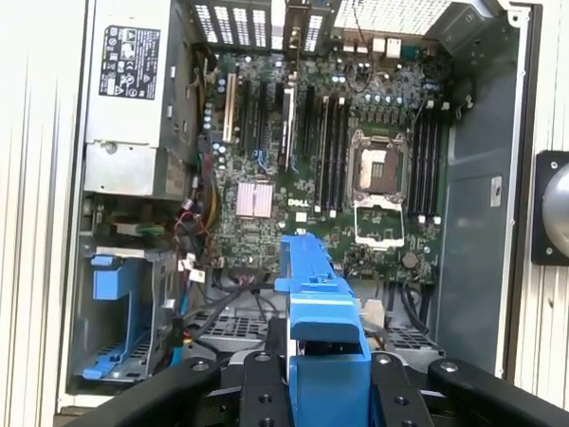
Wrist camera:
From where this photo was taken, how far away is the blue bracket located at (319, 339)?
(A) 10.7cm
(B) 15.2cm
A
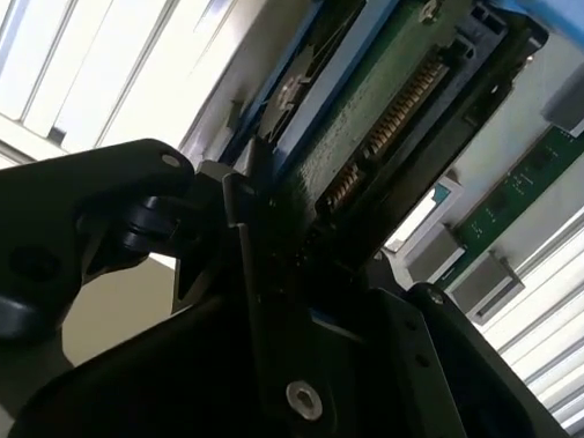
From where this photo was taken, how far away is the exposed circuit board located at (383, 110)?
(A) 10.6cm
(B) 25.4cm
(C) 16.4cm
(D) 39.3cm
A
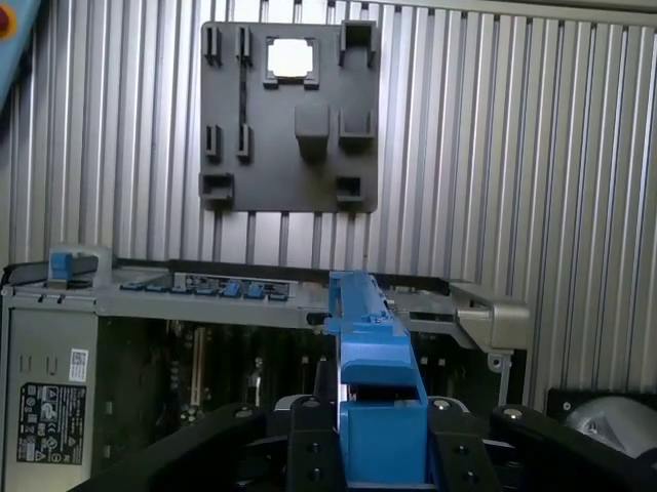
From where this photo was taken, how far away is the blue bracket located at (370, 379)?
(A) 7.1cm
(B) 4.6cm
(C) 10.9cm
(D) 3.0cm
C
